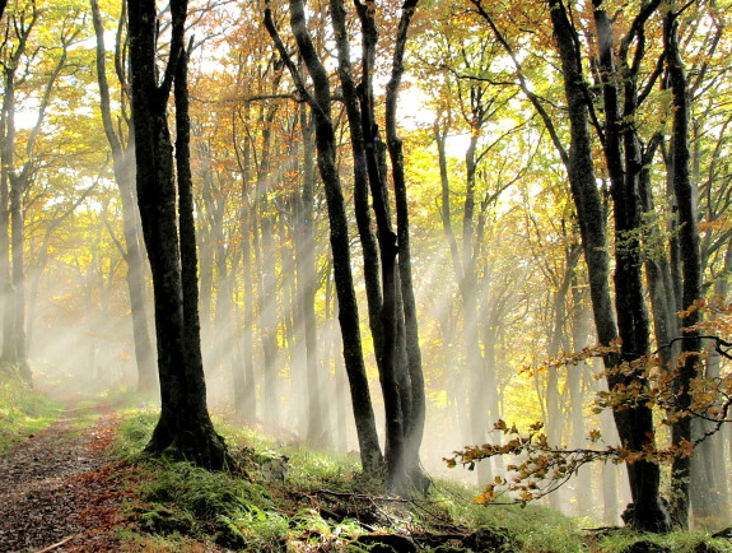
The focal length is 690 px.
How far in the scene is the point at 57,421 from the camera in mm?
16601

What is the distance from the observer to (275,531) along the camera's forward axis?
6431mm

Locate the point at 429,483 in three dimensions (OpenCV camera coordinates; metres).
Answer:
(1.04, 3.50, 11.82)

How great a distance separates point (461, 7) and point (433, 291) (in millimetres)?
22015

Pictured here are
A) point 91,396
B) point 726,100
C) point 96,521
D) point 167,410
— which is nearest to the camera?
point 96,521

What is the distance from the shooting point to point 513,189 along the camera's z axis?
22.8 m

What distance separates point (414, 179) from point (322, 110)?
11.7m

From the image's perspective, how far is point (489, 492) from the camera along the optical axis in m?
4.38

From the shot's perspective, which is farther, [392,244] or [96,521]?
[392,244]

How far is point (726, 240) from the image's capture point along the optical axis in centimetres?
1723

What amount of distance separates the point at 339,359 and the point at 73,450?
23752mm

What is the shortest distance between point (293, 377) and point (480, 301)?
15085 millimetres

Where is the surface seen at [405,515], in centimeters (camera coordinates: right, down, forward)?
(47, 298, 869)

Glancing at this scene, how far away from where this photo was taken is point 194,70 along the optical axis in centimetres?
1842

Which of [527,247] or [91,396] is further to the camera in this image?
[91,396]

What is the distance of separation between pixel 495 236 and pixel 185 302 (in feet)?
62.6

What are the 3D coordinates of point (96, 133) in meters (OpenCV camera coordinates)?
(-9.38, -4.98, 23.01)

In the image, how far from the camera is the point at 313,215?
70.7 feet

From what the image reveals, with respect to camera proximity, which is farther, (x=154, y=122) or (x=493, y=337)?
(x=493, y=337)

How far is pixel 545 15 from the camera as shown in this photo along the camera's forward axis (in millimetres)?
11764

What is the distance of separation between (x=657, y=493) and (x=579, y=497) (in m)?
21.4

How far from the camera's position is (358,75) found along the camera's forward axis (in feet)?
48.3

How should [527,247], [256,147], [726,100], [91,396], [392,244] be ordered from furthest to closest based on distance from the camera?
[91,396] → [527,247] → [256,147] → [726,100] → [392,244]
